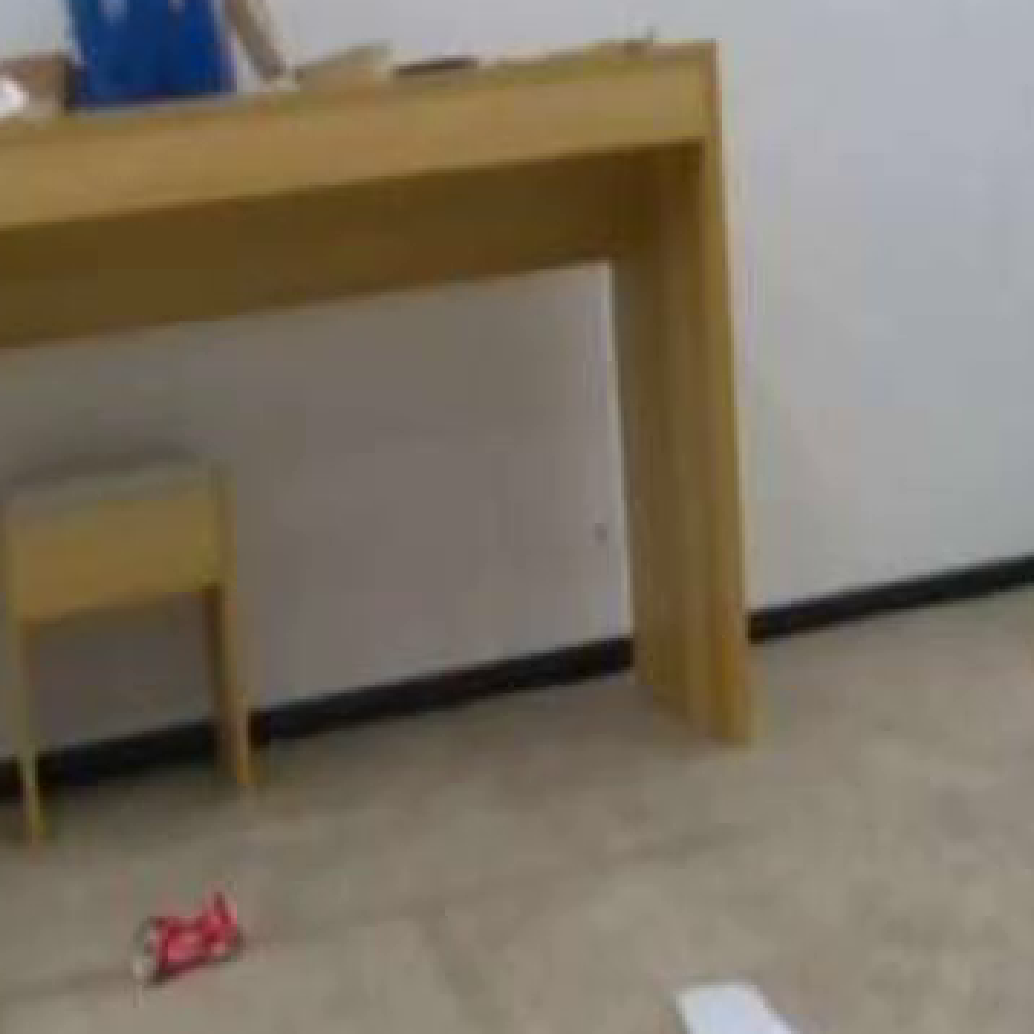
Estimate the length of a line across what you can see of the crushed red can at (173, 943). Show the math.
Actual size ≈ 12.0 cm
Edge pixels: (136, 959), (235, 919)
Size in pixels = √((235 − 136)² + (959 − 919)²) = 107 px
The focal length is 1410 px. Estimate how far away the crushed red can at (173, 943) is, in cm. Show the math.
Distance from the camera = focal length × actual size / size in pixels = 1410 × 12.0 / 107 = 158.1 cm
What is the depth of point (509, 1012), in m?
1.467
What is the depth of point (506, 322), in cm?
245.4
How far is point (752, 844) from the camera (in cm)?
178.2
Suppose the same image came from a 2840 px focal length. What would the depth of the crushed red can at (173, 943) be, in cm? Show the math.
Distance from the camera = focal length × actual size / size in pixels = 2840 × 12.0 / 107 = 318.5 cm
